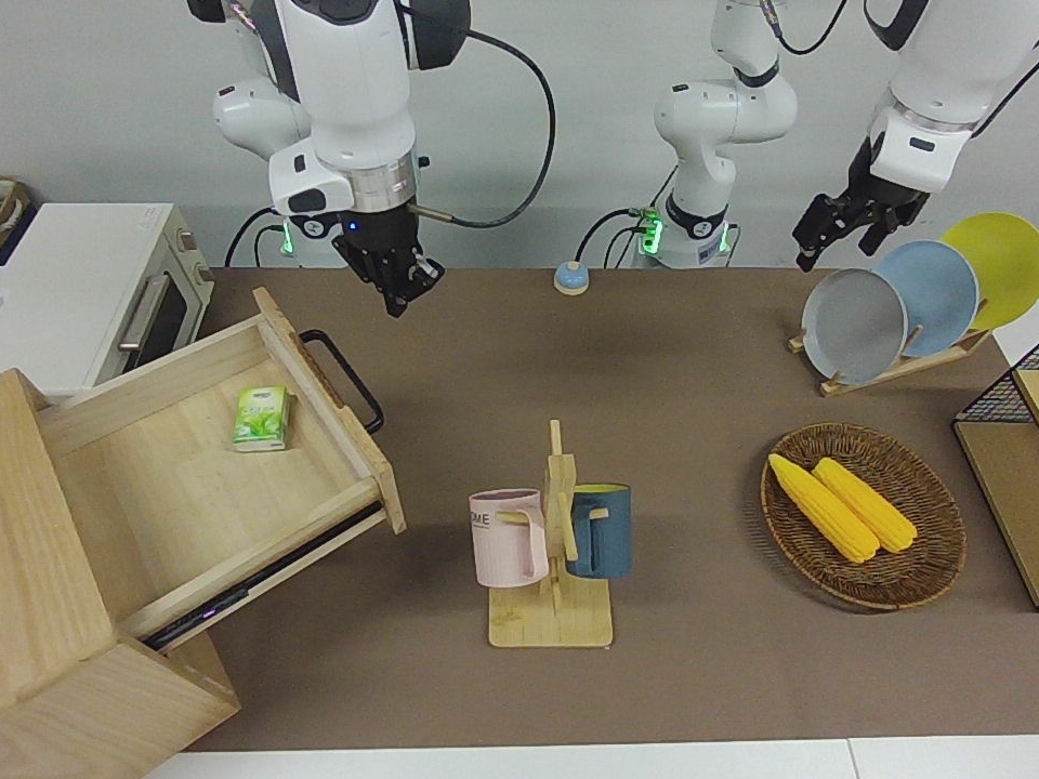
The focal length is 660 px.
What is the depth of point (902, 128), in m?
0.612
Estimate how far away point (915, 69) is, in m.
0.594
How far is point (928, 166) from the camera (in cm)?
59.8
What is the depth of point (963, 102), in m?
0.584
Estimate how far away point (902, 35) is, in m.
0.602
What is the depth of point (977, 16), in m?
0.531
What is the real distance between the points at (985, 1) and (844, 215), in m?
0.228
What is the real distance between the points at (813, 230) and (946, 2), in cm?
22.9
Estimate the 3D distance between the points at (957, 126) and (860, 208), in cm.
12.4
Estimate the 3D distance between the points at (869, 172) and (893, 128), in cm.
6.5
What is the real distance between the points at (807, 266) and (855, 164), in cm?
12.5
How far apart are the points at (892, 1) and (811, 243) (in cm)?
23.2
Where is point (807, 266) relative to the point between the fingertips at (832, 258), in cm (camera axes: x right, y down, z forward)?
-4.1, 1.5, -2.5
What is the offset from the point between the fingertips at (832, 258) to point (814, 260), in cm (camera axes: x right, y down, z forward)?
-3.8, 1.0, -3.6
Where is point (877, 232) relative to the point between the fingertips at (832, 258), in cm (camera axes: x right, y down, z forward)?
4.4, -2.7, -1.8
